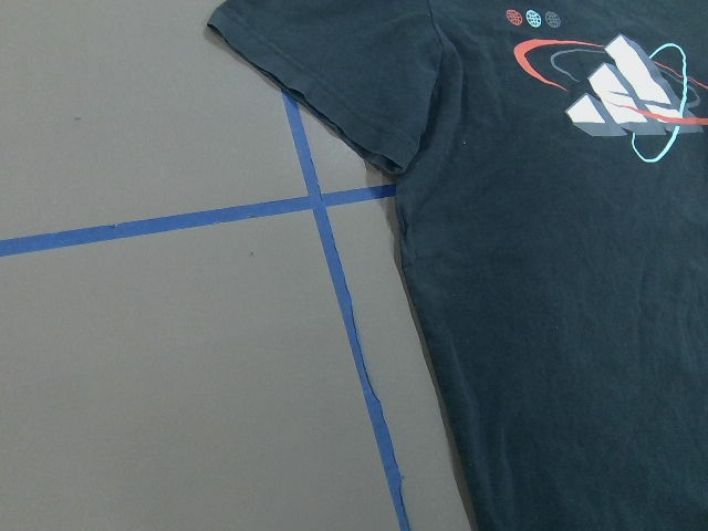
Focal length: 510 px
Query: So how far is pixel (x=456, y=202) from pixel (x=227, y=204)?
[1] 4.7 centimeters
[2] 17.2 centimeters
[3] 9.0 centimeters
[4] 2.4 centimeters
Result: [2]
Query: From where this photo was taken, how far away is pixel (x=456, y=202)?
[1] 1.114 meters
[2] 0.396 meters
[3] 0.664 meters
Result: [2]
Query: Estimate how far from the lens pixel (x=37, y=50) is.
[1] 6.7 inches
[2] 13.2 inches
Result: [2]
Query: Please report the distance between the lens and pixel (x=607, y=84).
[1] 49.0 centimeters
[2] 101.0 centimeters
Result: [1]
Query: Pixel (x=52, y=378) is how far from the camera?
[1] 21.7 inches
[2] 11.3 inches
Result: [2]
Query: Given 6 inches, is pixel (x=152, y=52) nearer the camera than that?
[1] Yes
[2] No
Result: [2]
